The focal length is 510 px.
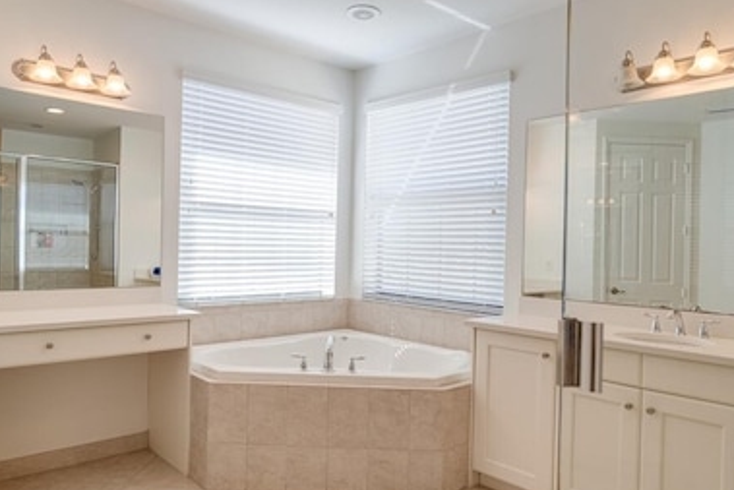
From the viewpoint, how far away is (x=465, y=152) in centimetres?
329

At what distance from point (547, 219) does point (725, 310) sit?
0.94 m

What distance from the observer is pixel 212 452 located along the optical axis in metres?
2.53

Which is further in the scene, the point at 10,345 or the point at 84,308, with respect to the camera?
the point at 84,308

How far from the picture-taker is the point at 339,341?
3.47 meters

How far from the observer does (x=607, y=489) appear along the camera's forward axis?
215 centimetres

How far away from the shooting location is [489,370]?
2596mm

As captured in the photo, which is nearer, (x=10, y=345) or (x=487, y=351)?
(x=10, y=345)

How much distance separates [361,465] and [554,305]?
1336 mm

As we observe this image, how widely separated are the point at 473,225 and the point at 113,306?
217 centimetres

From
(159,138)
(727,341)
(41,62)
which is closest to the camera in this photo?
(727,341)

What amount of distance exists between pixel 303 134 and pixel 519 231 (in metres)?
1.68

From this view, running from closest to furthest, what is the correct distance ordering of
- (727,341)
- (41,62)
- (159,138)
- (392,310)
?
(727,341) → (41,62) → (159,138) → (392,310)

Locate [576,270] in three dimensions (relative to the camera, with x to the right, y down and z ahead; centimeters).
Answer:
(107, 13, 264)

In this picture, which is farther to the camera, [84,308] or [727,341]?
[84,308]

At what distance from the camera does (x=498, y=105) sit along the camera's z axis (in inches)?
123

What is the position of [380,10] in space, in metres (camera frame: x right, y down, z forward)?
(0.08, -1.32, 2.92)

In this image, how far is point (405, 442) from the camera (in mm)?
2505

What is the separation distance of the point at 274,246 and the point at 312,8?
153cm

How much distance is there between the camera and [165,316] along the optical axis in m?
2.62

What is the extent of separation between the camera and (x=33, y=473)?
265 cm

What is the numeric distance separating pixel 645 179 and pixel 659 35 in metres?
0.69

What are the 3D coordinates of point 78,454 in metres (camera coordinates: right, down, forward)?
(-1.59, 1.15, 2.80)
